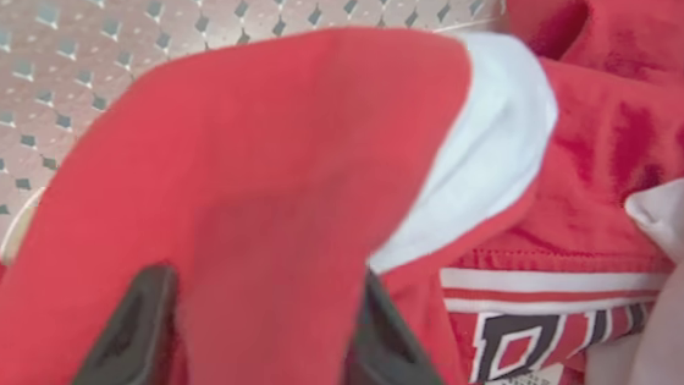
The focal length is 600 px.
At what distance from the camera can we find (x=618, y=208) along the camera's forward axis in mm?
170

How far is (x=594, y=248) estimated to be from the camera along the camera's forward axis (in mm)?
173

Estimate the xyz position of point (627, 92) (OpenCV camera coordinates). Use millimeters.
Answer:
(73, -25, 163)

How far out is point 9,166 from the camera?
0.511ft

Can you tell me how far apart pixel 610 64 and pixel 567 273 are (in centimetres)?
6.5

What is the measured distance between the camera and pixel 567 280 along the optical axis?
0.18 meters

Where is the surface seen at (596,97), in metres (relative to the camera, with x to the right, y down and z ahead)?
(0.065, -0.024, 0.162)

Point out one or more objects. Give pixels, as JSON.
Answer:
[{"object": "red clothing", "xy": [283, 133]}]

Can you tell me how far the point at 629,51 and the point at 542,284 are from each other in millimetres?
74

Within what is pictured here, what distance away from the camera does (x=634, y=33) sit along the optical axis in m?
0.19

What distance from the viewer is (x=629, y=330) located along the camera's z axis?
7.29 inches

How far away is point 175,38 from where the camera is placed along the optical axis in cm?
15.9

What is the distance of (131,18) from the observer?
0.14 metres

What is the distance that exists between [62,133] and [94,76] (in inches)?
0.84
